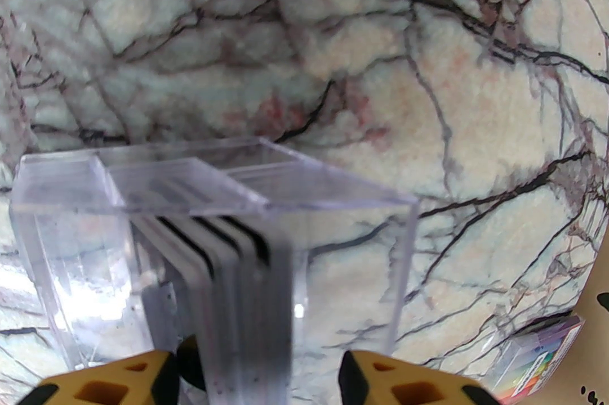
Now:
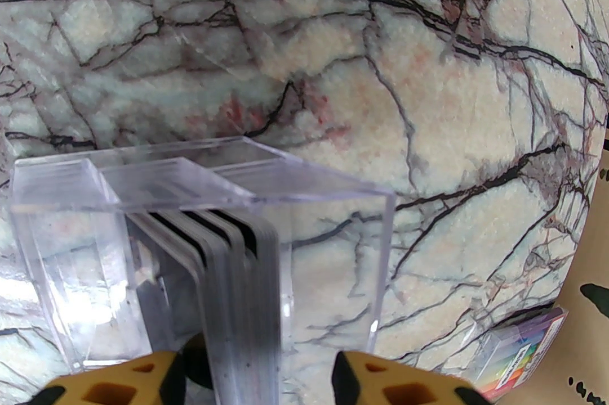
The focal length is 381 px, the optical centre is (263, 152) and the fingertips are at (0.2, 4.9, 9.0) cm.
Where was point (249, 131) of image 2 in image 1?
[289, 130]
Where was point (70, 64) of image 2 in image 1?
[103, 55]
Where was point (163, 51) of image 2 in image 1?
[202, 44]
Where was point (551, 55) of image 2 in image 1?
[580, 62]
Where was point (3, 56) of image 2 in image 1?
[30, 45]
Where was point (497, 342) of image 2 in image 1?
[517, 350]
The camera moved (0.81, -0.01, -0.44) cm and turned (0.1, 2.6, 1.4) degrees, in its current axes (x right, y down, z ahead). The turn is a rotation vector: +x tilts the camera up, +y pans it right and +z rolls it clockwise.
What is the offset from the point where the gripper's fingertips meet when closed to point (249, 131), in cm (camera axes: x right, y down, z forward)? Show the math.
In image 1: (289, 130)
Lens distortion: small
Without the rotation = (289, 130) rotated by (-0.1, -2.6, -1.4) degrees = (271, 130)
Disparity in x = 271 - 249 = 22 px
Pixels from centre = 271 - 263 = 8 px
Depth = (focal length * move right - pixels from centre * move ahead) / disparity = (381 * 0.81 - 8 * (-0.44)) / 22 = (308.61 - (-3.52)) / 22 = 312.13 / 22 = 14.2 cm
Right of the camera = (x - centre x) * depth / focal length = (249 - 263) * 14.2 / 381 = -0.5 cm
Down from the camera = (y - centre y) * depth / focal length = (131 - 152) * 14.2 / 381 = -0.8 cm
From the fingertips = (right, down, depth) - fingertips = (-0.5, -0.8, 14.2) - (0.2, 4.9, 9.0) = (-0.7, -5.7, 5.2) cm
Between the fingers? no
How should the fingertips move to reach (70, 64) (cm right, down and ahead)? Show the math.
In image 1: (103, 55)
Lens distortion: too large to triangulate
Depth ~ 11.9 cm
Right of the camera ~ -6.8 cm
Down from the camera ~ -3.1 cm
From the fingertips = (right, down, depth) - fingertips = (-6.8, -3.1, 11.9) - (0.2, 4.9, 9.0) = (-7.0, -8.0, 2.9) cm
Between the fingers? no
